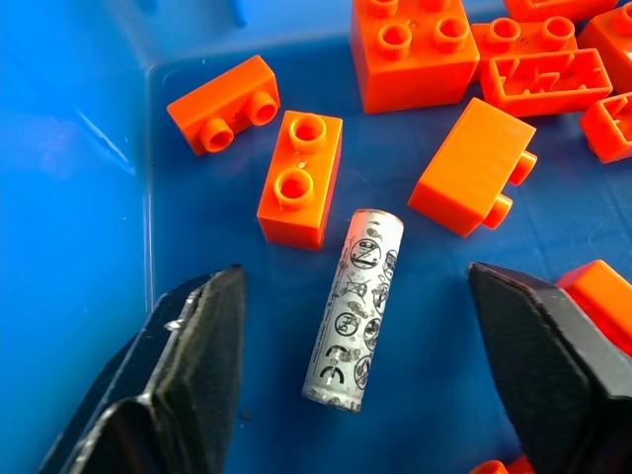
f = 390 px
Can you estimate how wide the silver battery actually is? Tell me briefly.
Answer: The silver battery: about 1.3 cm.
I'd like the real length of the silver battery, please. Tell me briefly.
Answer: Estimated 4.7 cm.
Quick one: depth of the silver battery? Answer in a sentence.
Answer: The camera is 9.1 cm from the silver battery.
